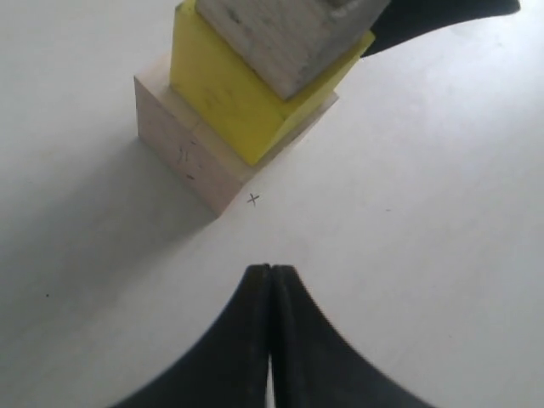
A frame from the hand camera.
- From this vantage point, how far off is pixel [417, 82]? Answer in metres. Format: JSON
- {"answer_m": 0.36}
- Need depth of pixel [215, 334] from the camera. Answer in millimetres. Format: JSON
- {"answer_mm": 80}
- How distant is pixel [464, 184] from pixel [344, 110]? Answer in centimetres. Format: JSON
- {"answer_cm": 12}
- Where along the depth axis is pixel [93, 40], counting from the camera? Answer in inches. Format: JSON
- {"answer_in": 12}
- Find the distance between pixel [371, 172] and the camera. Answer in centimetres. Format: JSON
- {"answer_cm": 33}
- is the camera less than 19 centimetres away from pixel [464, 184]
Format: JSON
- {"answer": false}
